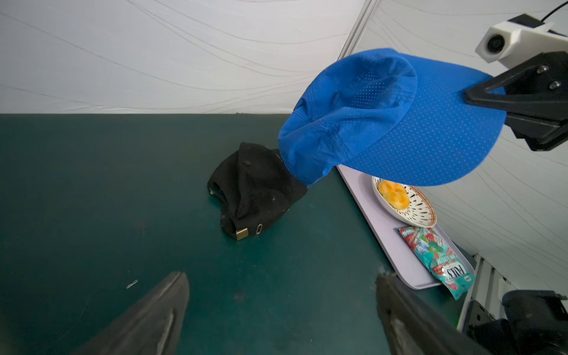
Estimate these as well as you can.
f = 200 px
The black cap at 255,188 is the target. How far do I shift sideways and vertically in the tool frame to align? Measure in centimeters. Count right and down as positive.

-4.7, +10.6

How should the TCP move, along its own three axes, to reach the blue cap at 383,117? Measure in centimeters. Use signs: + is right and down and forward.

+10.3, -4.3, +13.9

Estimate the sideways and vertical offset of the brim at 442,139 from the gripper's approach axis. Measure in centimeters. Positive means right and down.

+15.5, -2.7

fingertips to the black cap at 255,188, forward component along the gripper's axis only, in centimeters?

25.6

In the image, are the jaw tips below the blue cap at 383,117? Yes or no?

Yes

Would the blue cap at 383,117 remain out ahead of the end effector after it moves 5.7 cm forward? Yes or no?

Yes

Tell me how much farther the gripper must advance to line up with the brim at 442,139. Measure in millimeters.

120

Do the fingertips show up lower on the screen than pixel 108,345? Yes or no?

No

